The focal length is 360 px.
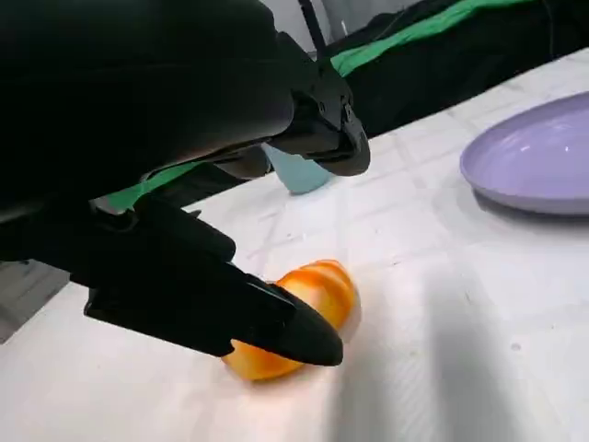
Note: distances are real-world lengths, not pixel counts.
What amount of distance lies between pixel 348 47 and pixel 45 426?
0.811 m

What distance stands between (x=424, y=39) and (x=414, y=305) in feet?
2.133

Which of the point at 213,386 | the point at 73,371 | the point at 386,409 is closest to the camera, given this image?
the point at 386,409

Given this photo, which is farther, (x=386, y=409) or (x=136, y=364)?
(x=136, y=364)

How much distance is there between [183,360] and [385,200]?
24.3cm

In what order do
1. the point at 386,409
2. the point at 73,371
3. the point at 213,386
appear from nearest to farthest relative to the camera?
the point at 386,409 < the point at 213,386 < the point at 73,371

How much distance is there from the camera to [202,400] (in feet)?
0.801

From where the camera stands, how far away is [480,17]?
690 mm

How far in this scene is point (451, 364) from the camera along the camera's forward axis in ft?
0.622

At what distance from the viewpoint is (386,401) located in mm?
187

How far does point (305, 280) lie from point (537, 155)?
0.772 feet

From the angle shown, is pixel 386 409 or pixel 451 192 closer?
pixel 386 409

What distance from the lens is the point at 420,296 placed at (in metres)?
0.242

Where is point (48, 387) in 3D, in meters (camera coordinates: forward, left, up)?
(0.338, 0.237, -0.156)

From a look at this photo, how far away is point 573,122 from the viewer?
32.2 centimetres

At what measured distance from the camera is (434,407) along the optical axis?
173mm

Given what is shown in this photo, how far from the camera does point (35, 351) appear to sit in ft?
1.379

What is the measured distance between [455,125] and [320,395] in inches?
16.60

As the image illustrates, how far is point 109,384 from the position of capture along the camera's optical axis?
30.4 cm

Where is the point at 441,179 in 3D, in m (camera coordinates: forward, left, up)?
(0.372, -0.146, 0.045)

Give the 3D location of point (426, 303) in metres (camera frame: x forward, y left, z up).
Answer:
(0.234, -0.082, -0.053)

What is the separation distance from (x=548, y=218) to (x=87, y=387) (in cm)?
39.5

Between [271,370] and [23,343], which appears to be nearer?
[271,370]
